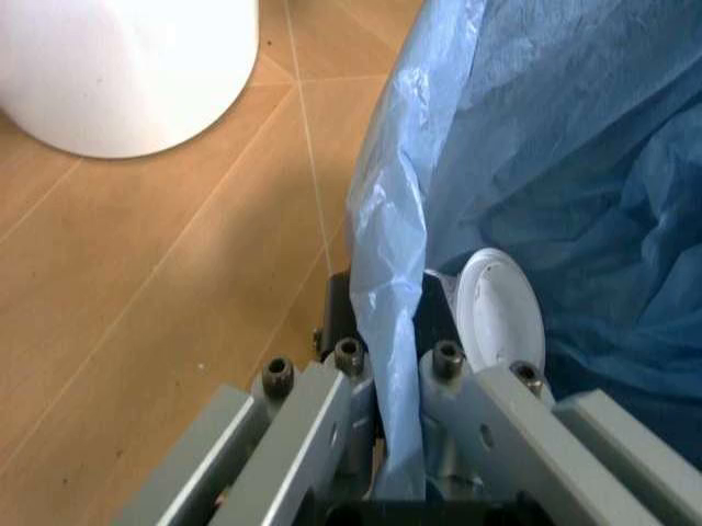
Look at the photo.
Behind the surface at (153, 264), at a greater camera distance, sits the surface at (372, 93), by 128 millimeters.
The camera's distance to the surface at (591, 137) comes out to 198 millimeters.
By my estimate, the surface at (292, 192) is 469 millimeters from the camera.
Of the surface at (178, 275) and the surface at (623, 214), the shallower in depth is the surface at (623, 214).
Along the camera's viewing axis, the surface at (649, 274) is 194 millimeters out.
